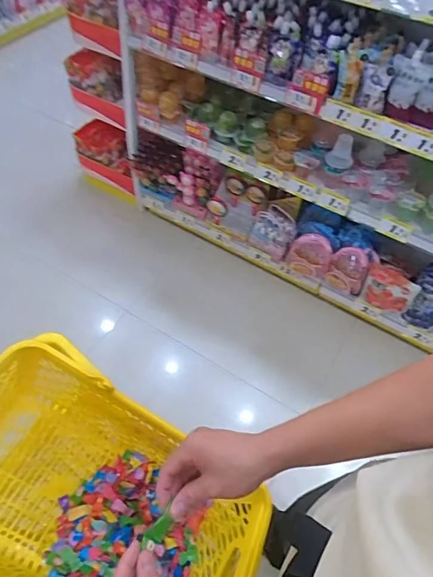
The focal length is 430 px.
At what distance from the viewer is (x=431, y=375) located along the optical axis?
1.388ft

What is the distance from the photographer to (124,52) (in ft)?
4.86

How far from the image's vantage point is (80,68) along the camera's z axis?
1.69 m

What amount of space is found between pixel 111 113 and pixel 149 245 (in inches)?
21.74

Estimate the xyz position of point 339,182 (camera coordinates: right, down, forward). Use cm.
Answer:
(39.4, -34.2, 137.7)

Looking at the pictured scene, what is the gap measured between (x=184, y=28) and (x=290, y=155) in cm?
51.1

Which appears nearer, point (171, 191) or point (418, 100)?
point (418, 100)

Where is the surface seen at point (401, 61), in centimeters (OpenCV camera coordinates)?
(46.2, -56.7, 107.1)

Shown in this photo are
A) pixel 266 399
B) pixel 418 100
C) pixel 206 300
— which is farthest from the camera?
pixel 206 300

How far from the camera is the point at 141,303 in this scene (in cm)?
170.2

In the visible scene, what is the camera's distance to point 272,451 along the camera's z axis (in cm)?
44.2

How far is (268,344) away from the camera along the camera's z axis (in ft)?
5.34

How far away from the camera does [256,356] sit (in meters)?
1.60

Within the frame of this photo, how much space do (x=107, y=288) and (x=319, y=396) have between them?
91.4cm

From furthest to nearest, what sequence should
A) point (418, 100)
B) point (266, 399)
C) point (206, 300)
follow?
point (206, 300)
point (266, 399)
point (418, 100)

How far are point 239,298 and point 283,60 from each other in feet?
2.86

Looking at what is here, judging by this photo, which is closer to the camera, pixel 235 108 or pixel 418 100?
pixel 418 100

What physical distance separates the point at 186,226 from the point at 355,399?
1527 millimetres

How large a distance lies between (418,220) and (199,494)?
1.15 metres

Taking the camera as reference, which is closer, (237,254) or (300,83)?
(300,83)

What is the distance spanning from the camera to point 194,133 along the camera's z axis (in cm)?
155.4

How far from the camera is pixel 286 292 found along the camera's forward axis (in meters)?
1.78

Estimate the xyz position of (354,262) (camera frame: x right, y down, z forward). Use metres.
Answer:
(0.503, -0.094, 1.560)
